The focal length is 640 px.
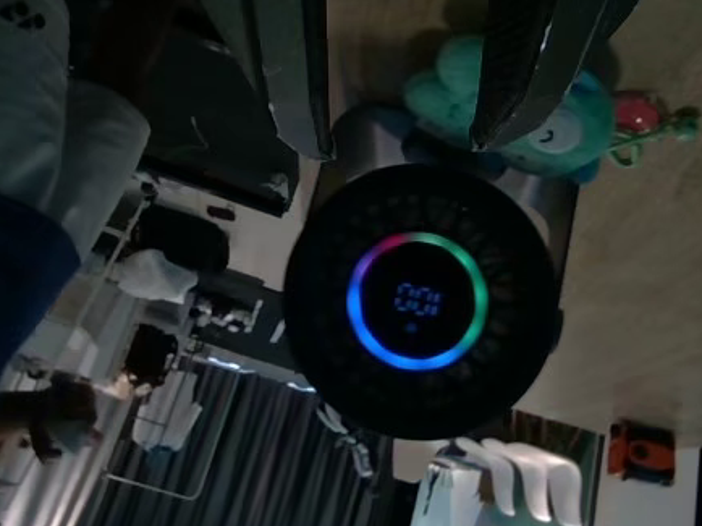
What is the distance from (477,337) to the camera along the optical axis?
12.40 inches

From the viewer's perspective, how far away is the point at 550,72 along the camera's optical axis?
0.259 ft

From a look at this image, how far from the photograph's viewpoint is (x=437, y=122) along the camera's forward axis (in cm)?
30.6

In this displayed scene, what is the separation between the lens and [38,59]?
2.670 ft

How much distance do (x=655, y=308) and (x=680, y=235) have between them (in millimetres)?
143

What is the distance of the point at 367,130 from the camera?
1.096 feet

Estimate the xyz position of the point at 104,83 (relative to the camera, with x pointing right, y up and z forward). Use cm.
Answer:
(-37.7, 27.5, 97.2)

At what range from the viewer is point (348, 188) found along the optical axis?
304 millimetres

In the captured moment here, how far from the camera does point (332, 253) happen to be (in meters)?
0.308

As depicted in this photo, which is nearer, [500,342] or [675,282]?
[500,342]

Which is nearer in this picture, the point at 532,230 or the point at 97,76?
the point at 532,230

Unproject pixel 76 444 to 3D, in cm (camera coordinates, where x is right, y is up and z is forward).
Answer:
(-38.6, -25.4, 91.8)

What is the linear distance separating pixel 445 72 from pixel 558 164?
7.1 cm

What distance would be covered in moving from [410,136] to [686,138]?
0.135 m

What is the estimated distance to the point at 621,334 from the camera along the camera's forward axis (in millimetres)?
631

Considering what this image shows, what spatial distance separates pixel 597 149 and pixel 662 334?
37.3 cm

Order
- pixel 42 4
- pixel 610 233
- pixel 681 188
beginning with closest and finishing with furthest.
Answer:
pixel 681 188, pixel 610 233, pixel 42 4

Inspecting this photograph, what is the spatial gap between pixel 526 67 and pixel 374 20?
0.238m

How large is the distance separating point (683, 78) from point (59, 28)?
81.3 centimetres

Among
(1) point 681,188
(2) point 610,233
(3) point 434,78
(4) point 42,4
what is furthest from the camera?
(4) point 42,4

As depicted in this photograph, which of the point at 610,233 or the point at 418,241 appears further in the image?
the point at 610,233

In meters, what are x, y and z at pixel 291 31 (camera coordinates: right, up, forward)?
(-0.007, 0.027, 0.073)

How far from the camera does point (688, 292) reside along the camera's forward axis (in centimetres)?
50.1
